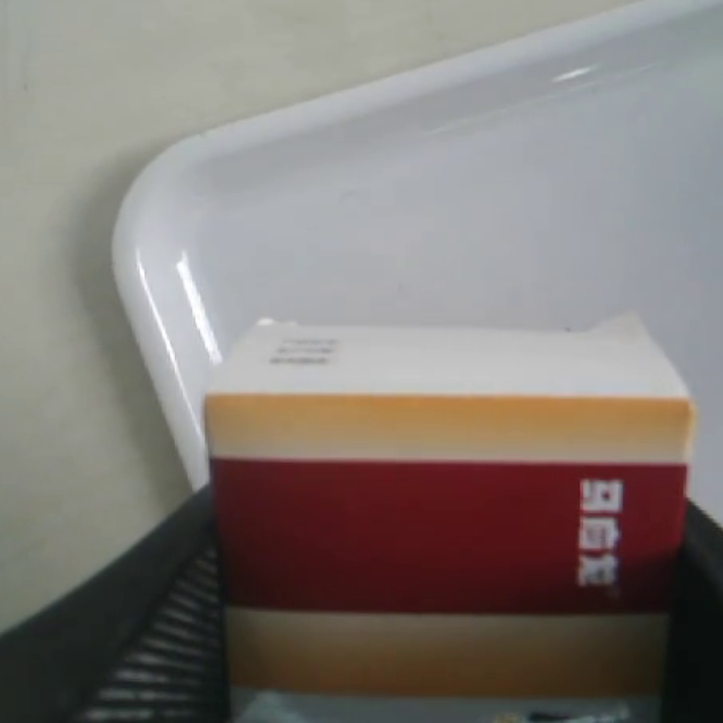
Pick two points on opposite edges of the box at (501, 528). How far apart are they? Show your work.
Real span: about 5.6 cm
Edge pixels: (220, 532), (682, 526)
Apparent span = sqrt((682 - 220)^2 + (532 - 526)^2) = 462 px
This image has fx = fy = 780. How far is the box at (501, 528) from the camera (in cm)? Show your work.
Depth = focal length * real span / apparent span = 780 * 5.6 / 462 = 9.5 cm
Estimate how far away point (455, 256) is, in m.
0.22
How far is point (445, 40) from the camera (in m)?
0.21
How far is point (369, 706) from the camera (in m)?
0.10
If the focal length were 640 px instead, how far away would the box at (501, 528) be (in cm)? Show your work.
Depth = focal length * real span / apparent span = 640 * 5.6 / 462 = 7.8 cm
